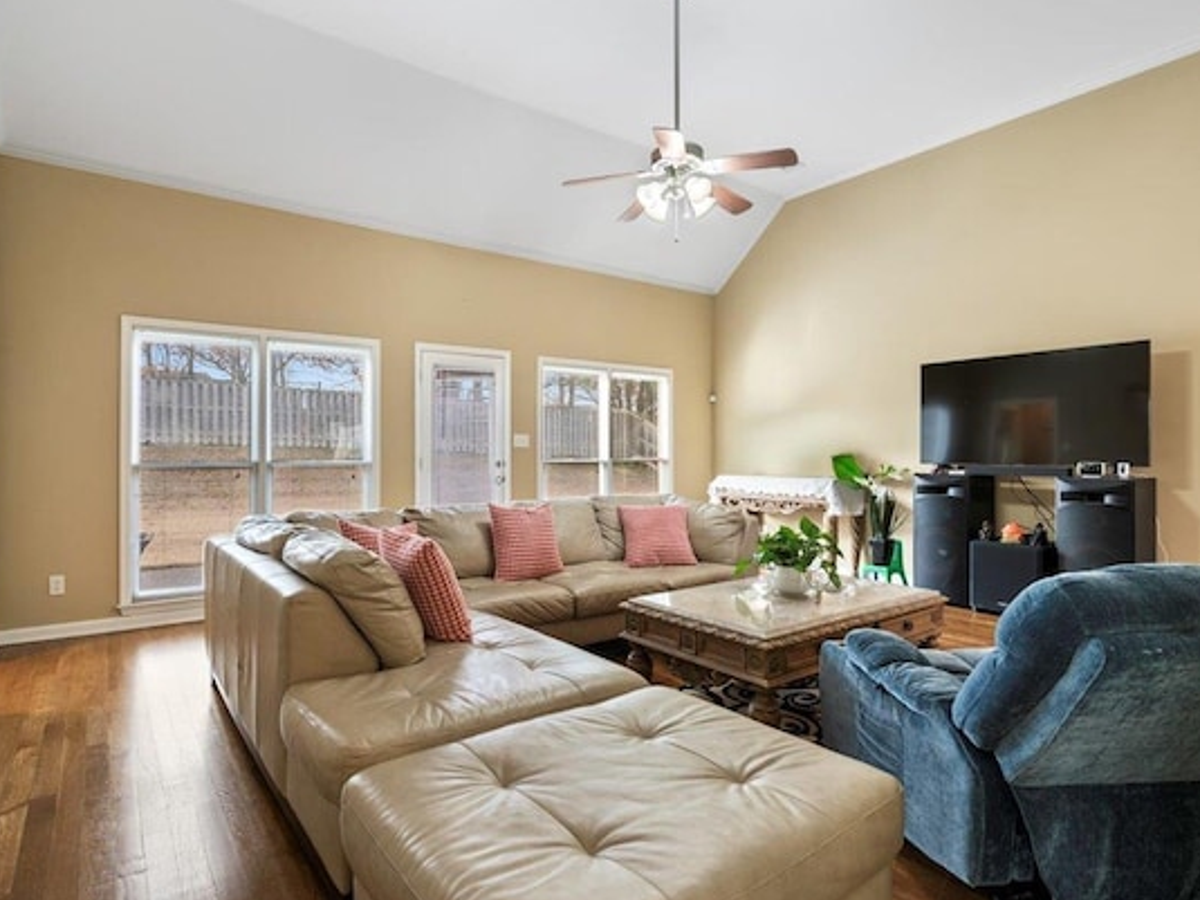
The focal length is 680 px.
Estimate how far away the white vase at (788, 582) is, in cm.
317.4
